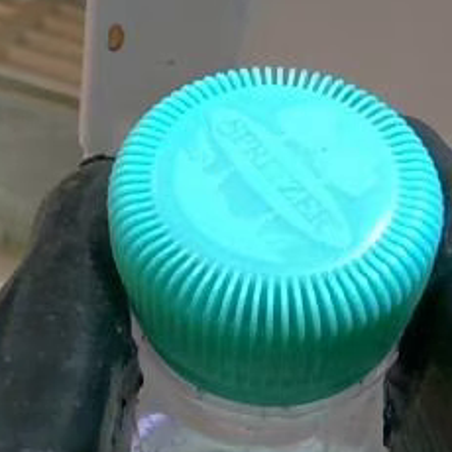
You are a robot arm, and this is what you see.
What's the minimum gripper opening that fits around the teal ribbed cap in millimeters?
29
